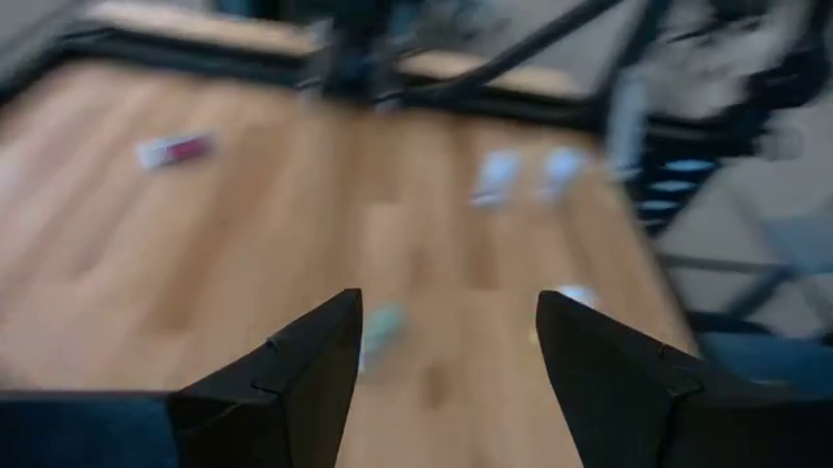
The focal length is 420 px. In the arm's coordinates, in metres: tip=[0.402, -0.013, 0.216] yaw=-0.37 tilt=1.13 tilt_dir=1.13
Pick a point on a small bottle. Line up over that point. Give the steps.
Small bottle: pixel (382, 330)
Spot straight below the gripper: below the image
Error right in the image ~ -0.007 m
Error up in the image ~ 0.132 m
Image right, in the arm's axes = (cos(yaw), sin(yaw)) = (cos(-0.37), sin(-0.37)) = (0.932, -0.362)
Image up, in the arm's axes = (-sin(yaw), cos(yaw)) = (0.362, 0.932)
Move = error right * image right + error up * image up = -0.007 * (0.932, -0.362) + 0.132 * (0.362, 0.932) = (0.041, 0.126) m
Target = tip + move = (0.402, -0.013) + (0.041, 0.126) = (0.443, 0.113) m
Length of the move = sqrt(0.041**2 + 0.126**2) = 0.133 m
Already lined up (within 0.02 m)? 0.133 >= 0.02, so no
